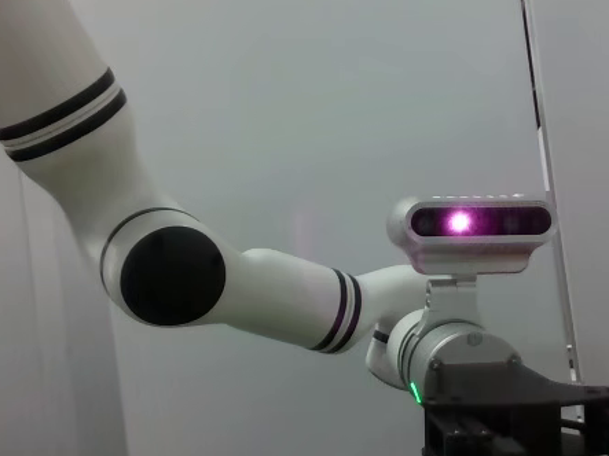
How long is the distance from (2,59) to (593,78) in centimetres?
42.6

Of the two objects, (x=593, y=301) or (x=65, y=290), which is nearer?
(x=593, y=301)

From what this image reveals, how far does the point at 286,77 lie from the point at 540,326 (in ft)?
0.903

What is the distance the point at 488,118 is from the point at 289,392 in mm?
263

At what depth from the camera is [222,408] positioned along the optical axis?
660 millimetres

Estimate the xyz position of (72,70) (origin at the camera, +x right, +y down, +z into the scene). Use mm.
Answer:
(-108, -74, 404)

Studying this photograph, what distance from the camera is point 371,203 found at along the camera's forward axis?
64.1 centimetres

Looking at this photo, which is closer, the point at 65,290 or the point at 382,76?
the point at 382,76

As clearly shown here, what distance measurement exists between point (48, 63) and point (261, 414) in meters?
0.351

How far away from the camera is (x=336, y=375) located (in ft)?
2.120

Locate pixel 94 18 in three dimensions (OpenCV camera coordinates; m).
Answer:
(-0.167, -0.167, 0.687)

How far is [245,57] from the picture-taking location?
0.660 meters

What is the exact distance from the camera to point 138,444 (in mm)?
683

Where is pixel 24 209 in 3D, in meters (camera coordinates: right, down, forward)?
(-0.268, -0.018, 0.829)

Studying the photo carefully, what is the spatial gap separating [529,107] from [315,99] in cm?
16.5

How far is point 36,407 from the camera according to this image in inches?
32.34

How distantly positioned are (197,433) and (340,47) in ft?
1.058

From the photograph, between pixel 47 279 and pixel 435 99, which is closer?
pixel 435 99

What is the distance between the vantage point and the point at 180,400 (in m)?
0.664

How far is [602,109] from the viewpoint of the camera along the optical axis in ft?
2.044

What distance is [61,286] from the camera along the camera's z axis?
2.701ft
